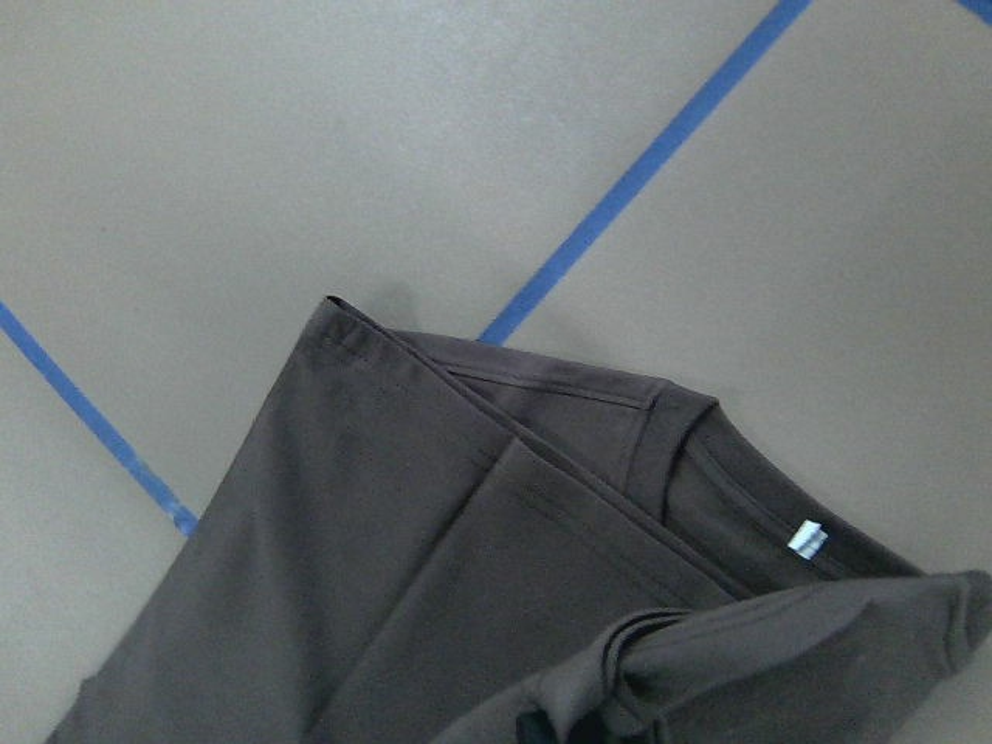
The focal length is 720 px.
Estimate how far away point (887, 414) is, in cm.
27.5
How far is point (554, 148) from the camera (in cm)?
30.6
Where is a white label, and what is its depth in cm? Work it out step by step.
Position in the image: (806, 540)
Opposite edges: (797, 554), (821, 524)
Span in pixels = √((821 − 797)² + (554 − 524)²) = 38 px
True span ≈ 1.5 cm
Distance from the camera = focal length × true span ÷ span in pixels = 720 × 1.5 ÷ 38 = 28.4 cm
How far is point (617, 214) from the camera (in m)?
0.299
